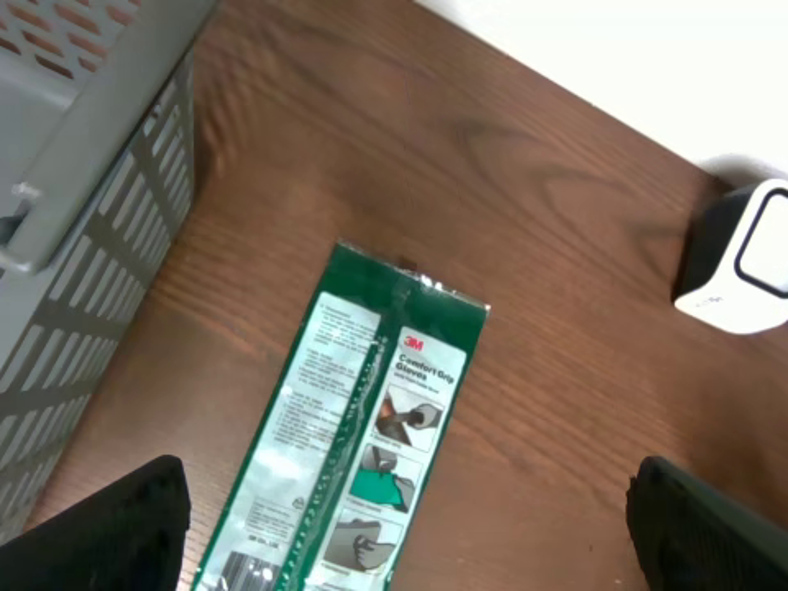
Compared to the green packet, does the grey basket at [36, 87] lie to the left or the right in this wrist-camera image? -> left
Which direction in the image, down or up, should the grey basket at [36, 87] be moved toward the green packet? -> down
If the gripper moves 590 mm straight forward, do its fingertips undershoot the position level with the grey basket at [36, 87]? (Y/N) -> N
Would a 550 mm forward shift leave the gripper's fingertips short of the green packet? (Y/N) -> N
